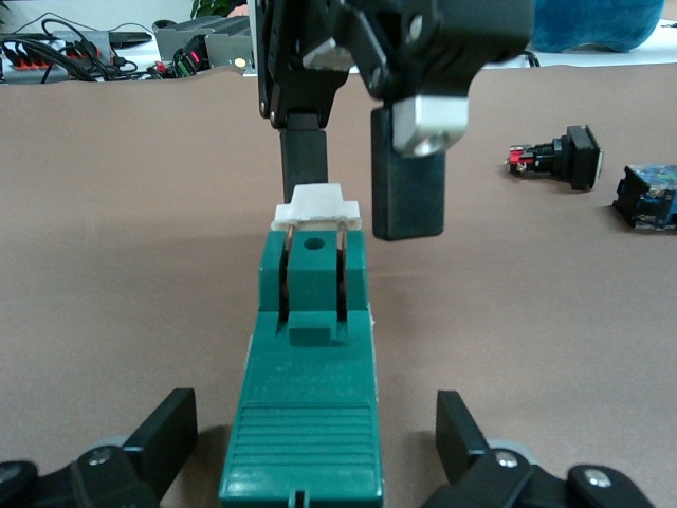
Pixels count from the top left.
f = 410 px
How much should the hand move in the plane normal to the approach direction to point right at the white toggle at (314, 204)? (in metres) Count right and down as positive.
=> -0.002, -0.084
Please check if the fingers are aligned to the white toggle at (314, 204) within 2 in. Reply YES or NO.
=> NO
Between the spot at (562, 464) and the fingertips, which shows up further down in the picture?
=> the spot at (562, 464)
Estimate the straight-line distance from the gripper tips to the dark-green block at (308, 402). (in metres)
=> 0.044
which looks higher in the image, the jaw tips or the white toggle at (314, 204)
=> the white toggle at (314, 204)
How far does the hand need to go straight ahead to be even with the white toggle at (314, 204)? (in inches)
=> 1.1
